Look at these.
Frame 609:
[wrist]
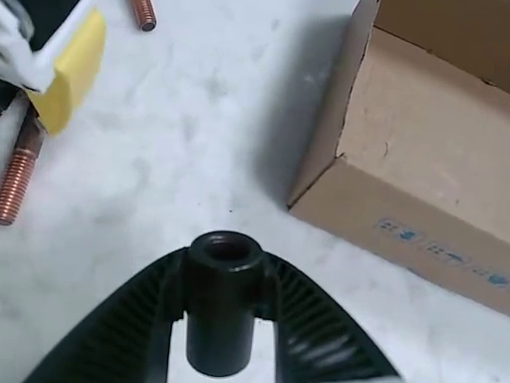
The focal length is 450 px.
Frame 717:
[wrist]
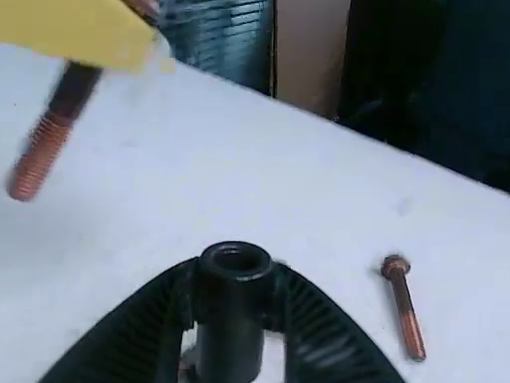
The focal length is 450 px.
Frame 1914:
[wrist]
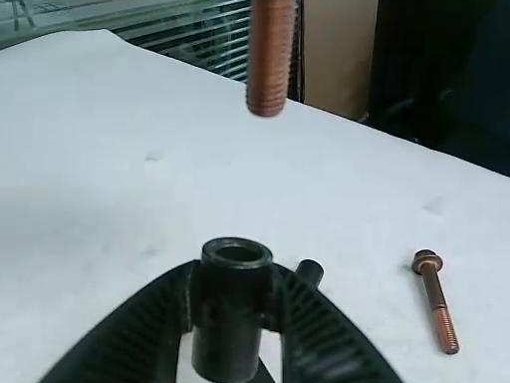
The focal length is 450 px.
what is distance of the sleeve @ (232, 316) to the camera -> ~0.118 m
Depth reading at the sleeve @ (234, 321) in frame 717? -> ~0.102 m
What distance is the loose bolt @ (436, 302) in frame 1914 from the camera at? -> ~0.278 m
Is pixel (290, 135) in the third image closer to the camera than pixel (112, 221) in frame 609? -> No
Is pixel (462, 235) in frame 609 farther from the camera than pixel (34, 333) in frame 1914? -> No
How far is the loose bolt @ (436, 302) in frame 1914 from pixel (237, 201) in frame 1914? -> ~0.169 m
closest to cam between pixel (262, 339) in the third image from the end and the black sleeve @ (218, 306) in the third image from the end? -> The black sleeve @ (218, 306) in the third image from the end
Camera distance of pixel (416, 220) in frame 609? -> ~0.174 m
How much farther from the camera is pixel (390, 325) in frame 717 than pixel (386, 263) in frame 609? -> 0.072 m
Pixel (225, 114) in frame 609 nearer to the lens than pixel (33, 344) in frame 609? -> No
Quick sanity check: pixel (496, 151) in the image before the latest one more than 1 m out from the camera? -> No
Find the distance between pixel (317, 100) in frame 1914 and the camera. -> ~1.349 m
